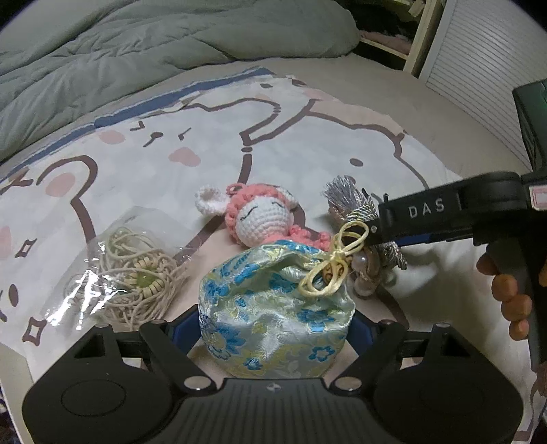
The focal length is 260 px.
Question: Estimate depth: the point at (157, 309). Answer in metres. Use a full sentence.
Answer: Measured from the camera, the point at (157, 309) is 0.164 metres away.

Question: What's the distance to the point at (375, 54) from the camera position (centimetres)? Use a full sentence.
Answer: The point at (375, 54) is at a depth of 80.3 centimetres.

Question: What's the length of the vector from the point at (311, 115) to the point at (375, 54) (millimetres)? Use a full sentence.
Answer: Measured point to point, the point at (311, 115) and the point at (375, 54) are 857 millimetres apart.

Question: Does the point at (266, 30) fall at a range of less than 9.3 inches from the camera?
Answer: No

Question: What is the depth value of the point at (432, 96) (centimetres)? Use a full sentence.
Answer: Seen from the camera, the point at (432, 96) lies at a depth of 66.9 centimetres.

